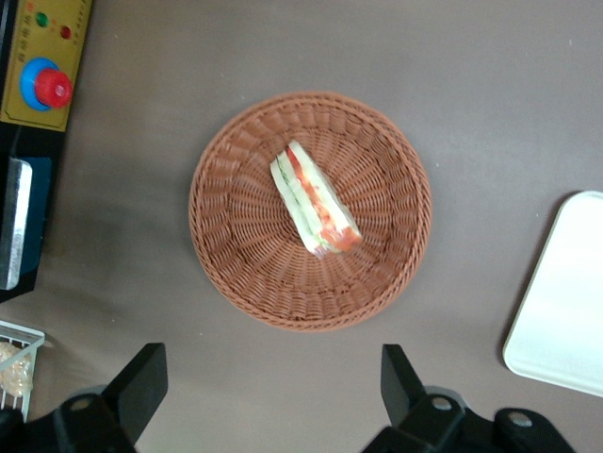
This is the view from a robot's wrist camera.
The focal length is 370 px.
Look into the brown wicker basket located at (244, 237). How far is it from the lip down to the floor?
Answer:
~44 millimeters
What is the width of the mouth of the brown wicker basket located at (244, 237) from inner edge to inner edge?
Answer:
~275 millimeters
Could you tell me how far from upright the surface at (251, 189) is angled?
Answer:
~87 degrees
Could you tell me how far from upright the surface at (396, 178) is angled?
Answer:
~28 degrees
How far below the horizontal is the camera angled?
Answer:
~79 degrees
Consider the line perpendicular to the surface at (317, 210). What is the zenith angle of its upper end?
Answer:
~41 degrees
